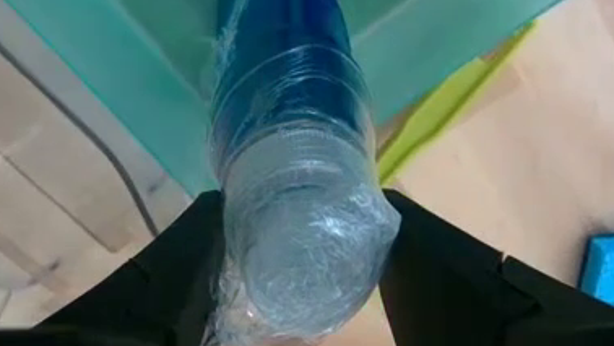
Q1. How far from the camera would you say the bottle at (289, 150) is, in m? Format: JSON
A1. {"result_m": 0.092}

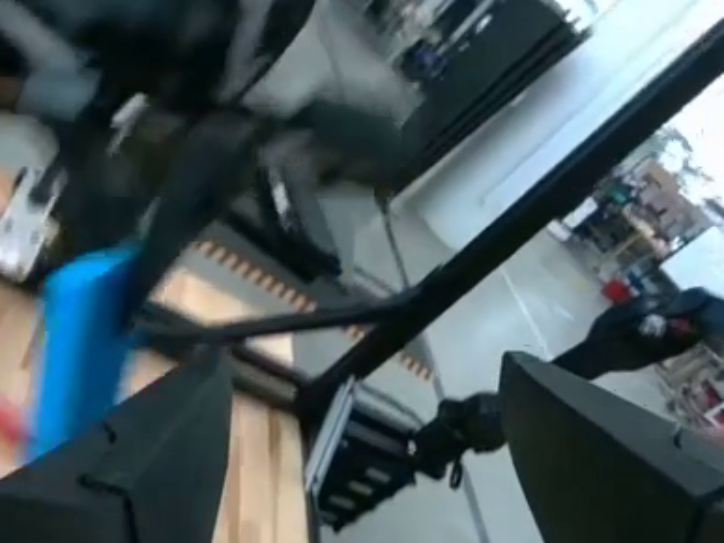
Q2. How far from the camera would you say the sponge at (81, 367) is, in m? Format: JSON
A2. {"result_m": 0.192}

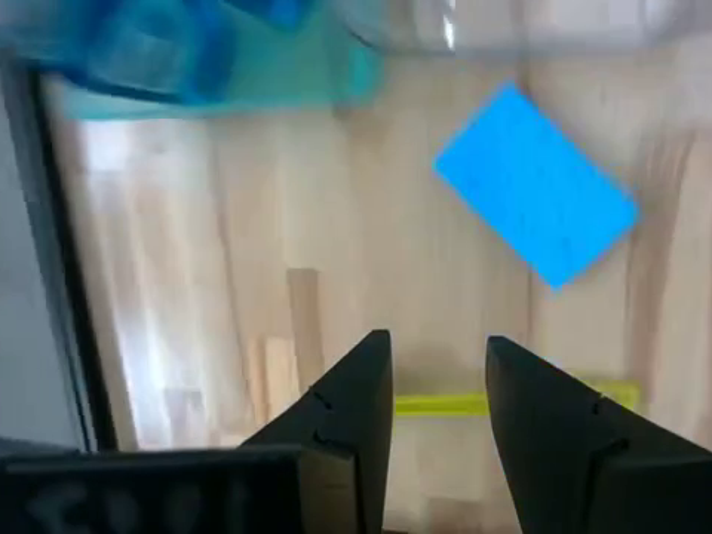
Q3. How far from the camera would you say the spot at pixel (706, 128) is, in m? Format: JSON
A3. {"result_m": 0.239}

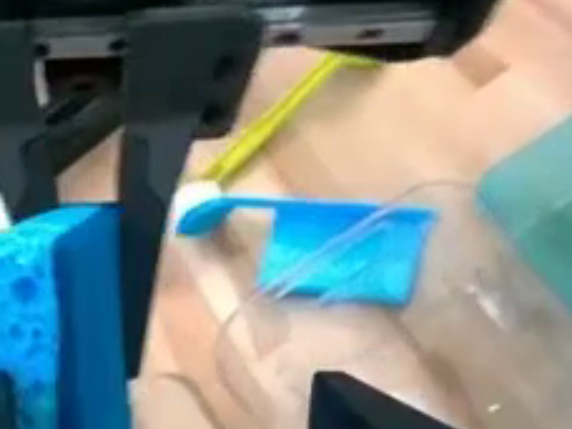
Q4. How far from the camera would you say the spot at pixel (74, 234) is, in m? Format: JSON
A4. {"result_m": 0.110}

